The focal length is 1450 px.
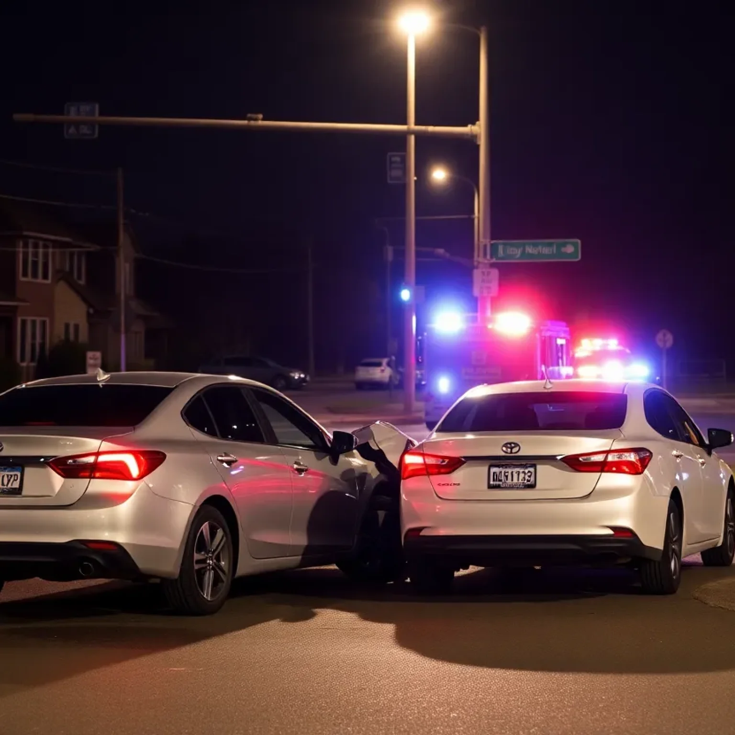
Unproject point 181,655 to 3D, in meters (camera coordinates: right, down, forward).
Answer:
(-0.99, 1.53, 7.70)

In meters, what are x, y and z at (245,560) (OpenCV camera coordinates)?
(-0.79, 1.25, 9.41)

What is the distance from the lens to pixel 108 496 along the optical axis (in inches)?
332

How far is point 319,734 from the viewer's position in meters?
6.00

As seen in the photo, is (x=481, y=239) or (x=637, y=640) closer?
(x=637, y=640)

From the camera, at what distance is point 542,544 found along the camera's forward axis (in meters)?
9.33

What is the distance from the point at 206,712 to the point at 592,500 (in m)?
3.71

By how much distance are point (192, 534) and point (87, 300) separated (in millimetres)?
64364

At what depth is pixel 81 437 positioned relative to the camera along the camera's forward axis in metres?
8.55

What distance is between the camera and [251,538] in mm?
9469

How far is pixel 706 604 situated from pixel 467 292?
181 feet

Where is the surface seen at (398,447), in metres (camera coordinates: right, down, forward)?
(0.25, 0.64, 11.59)

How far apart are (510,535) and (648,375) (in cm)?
3742

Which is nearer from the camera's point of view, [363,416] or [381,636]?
[381,636]

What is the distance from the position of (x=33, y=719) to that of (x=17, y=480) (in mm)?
2500

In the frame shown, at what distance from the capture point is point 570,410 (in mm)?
14820

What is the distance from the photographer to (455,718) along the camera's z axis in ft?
20.6

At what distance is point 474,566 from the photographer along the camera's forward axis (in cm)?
1167

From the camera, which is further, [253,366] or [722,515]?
[253,366]

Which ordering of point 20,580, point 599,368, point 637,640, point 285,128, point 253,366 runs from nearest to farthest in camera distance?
point 637,640
point 20,580
point 285,128
point 599,368
point 253,366

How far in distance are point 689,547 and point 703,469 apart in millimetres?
804

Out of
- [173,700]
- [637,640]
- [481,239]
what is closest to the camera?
[173,700]

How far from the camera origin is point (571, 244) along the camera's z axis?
36000 mm
